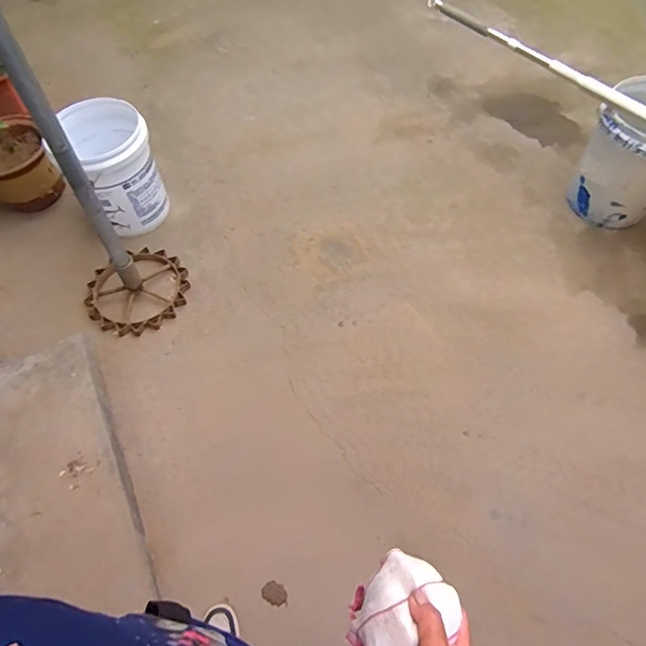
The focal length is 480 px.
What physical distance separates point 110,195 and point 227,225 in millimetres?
366

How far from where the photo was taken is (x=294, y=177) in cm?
168.0

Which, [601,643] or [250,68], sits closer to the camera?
[601,643]

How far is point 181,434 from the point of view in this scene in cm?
126.7

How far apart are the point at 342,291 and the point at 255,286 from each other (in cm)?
27.2

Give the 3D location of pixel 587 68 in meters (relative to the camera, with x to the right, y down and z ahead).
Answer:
(1.086, -1.046, 1.957)

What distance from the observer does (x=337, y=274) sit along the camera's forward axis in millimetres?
1489

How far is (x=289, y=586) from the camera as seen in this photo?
1.091 m

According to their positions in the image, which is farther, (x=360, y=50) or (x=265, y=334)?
(x=360, y=50)

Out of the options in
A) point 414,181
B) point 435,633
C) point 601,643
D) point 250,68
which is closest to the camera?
point 435,633

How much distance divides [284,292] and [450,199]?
0.657 m

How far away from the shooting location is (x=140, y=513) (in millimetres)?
1158

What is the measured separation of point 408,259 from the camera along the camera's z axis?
148.9 centimetres

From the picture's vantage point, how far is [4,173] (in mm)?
1430

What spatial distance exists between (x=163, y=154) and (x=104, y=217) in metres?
0.638

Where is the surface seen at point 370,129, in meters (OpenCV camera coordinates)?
(0.175, -0.716, 1.763)

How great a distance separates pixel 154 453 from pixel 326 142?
1.210m

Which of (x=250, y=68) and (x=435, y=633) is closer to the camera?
(x=435, y=633)

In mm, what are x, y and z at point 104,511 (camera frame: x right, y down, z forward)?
(-500, 432, 1097)

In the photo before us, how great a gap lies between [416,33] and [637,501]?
6.308ft

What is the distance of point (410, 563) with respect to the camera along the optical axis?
1.396ft

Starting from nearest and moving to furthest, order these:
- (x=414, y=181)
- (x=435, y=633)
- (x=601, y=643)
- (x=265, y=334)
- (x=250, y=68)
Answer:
1. (x=435, y=633)
2. (x=601, y=643)
3. (x=265, y=334)
4. (x=414, y=181)
5. (x=250, y=68)

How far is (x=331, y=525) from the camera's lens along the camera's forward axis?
1.160 meters
